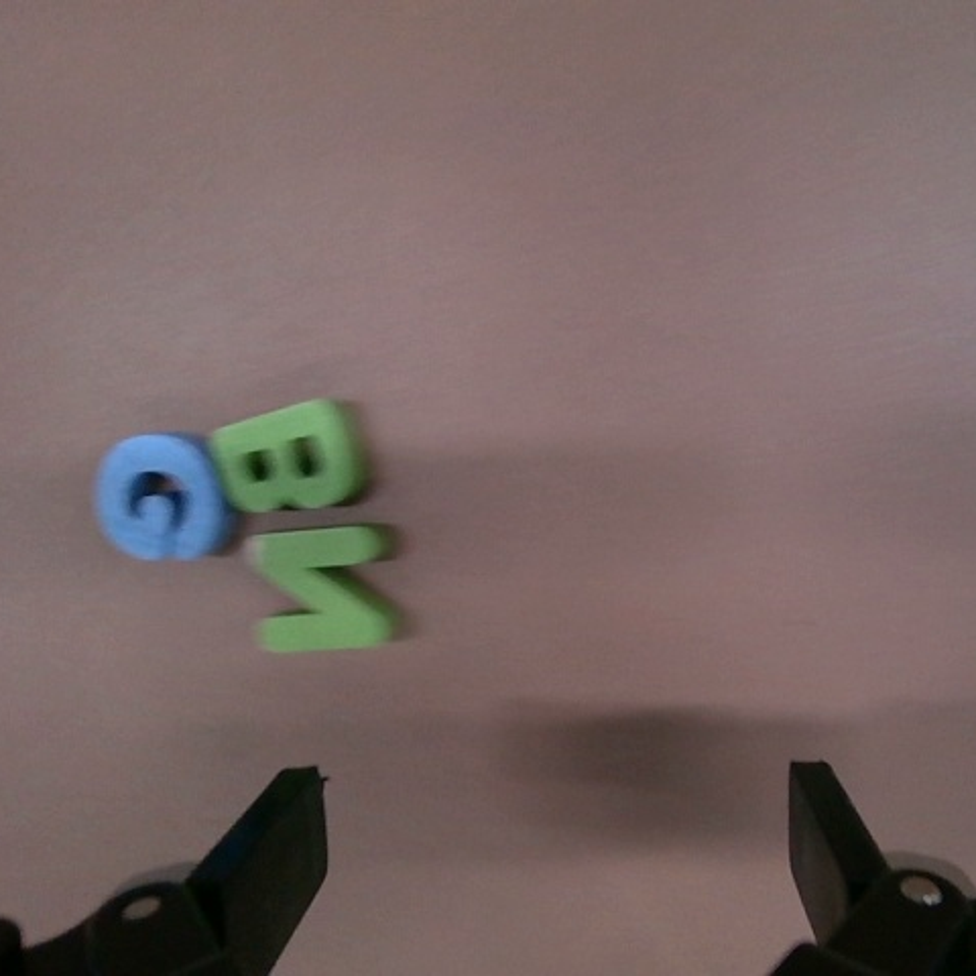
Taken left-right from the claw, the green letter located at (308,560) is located 59 millimeters to the left.
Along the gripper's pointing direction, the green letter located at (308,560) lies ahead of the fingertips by 25 millimeters.
